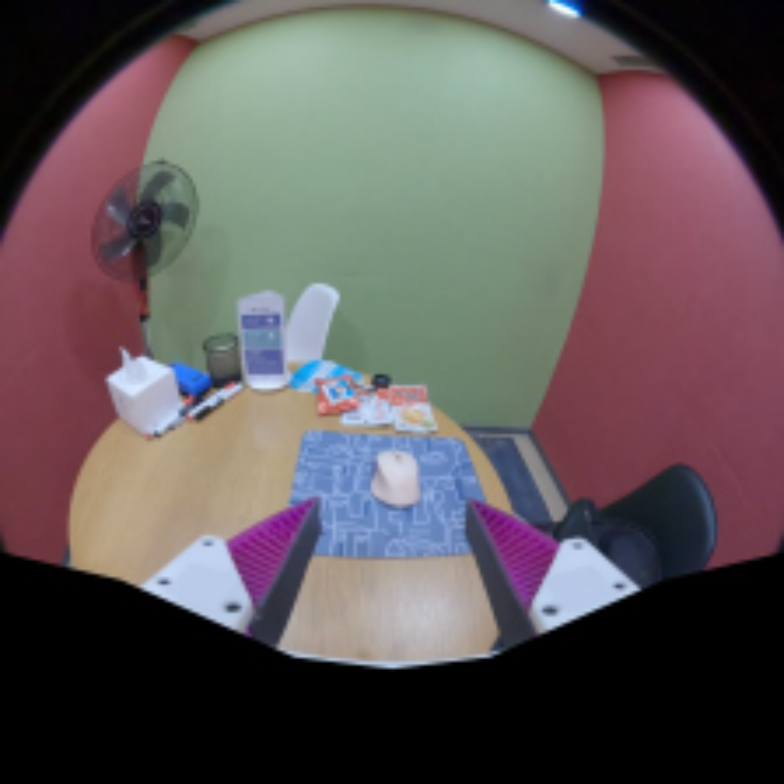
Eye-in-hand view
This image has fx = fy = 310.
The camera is 372 mm above the tabletop.
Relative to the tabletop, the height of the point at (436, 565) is 0 mm.
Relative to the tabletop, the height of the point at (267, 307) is 178 mm.
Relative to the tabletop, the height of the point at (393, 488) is 28 mm.
